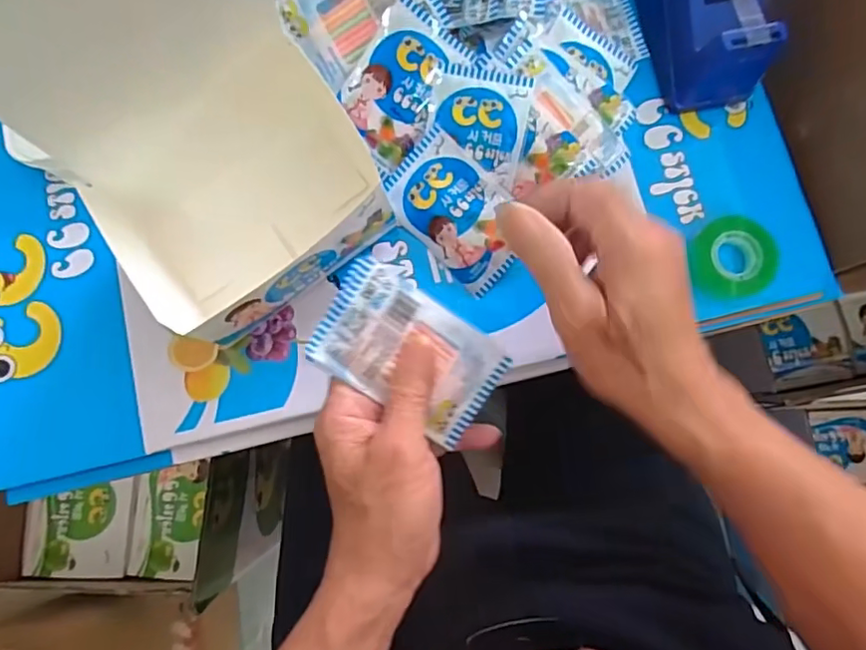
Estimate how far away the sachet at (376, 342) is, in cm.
32.5
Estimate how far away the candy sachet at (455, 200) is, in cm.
38.8
